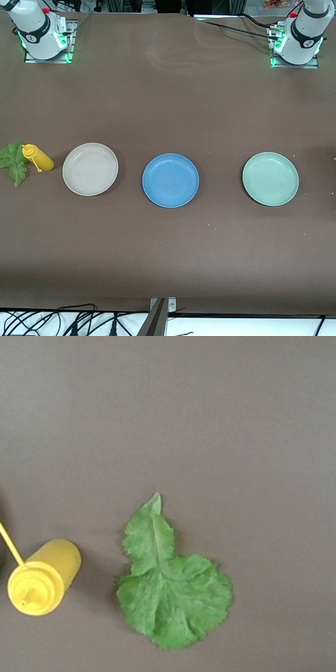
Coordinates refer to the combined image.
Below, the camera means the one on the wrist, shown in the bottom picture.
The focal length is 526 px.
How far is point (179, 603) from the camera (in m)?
0.566
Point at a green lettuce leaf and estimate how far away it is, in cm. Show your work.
Position in the image: (175, 588)
Edge pixels: (125, 536), (206, 634)
Span in the image = √((206 - 125)² + (634 - 536)²) = 127 px
Real span ≈ 13.9 cm
Depth = focal length × real span / span in the image = 526 × 13.9 / 127 = 57.6 cm
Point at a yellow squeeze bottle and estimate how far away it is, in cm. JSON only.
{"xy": [43, 577], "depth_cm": 42.8}
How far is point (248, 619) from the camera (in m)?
0.576
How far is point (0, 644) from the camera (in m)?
0.587
